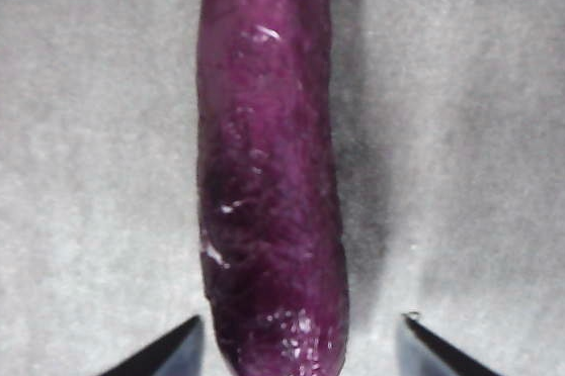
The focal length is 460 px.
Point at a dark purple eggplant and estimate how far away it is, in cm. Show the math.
Pixel: (269, 216)
Edges: (200, 204), (336, 196)
Size in the image = sqrt((336 - 200)^2 + (204 - 196)^2) = 136 px
Actual size ≈ 4.0 cm
Distance from the camera = focal length * actual size / size in the image = 460 * 4.0 / 136 = 13.5 cm
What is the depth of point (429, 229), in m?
0.149
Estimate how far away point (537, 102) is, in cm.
13.4
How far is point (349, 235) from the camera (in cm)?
15.6
